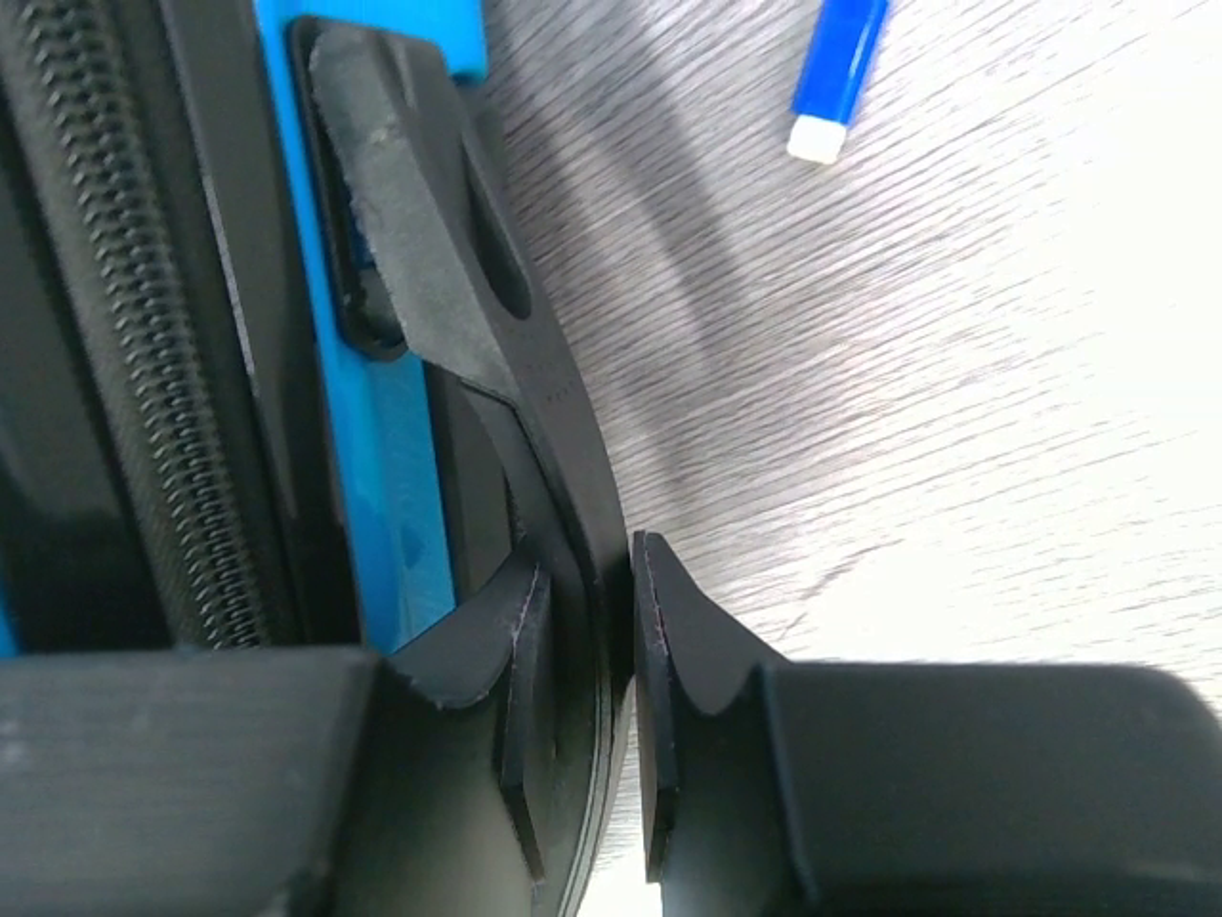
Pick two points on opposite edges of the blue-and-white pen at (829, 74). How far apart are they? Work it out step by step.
Physical size ≈ 1.2 cm
Edge pixels: (803, 66), (863, 86)
Size in the image = √((863 - 803)² + (86 - 66)²) = 63 px
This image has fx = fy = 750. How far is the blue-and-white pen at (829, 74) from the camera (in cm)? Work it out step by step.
Distance from the camera = focal length × physical size / size in the image = 750 × 1.2 / 63 = 14.3 cm
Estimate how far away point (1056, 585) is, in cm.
17.3
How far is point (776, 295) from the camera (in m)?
0.174
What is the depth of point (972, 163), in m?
0.151
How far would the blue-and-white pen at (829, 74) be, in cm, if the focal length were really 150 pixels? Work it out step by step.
Distance from the camera = focal length × physical size / size in the image = 150 × 1.2 / 63 = 2.9 cm
